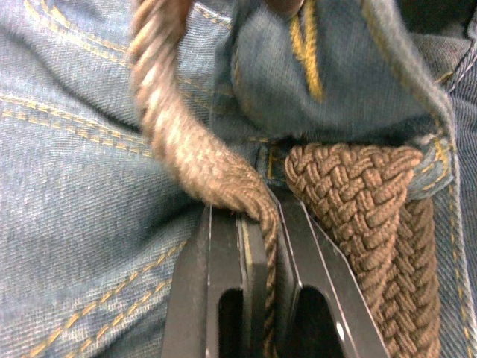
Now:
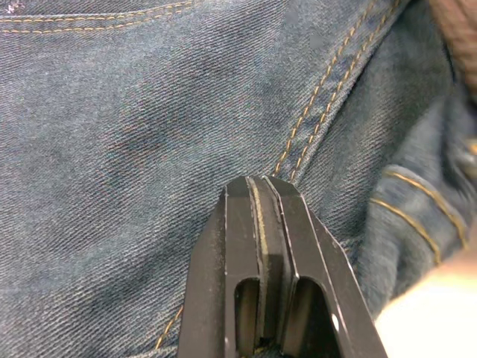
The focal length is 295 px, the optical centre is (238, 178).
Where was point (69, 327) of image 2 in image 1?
out of view
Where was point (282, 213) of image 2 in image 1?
moved
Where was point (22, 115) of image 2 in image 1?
out of view
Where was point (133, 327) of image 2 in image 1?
out of view
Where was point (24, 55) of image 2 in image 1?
out of view
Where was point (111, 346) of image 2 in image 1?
out of view
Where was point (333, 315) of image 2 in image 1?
on the gripper
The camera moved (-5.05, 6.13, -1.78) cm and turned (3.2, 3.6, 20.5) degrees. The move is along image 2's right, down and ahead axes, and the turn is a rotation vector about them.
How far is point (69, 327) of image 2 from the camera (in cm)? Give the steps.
Match in image 1: out of view, so can't triangulate
Estimated depth ≈ 7.3 cm
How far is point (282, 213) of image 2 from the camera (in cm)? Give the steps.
Match in image 1: it moved, so can't triangulate
Estimated depth ≈ 6.8 cm
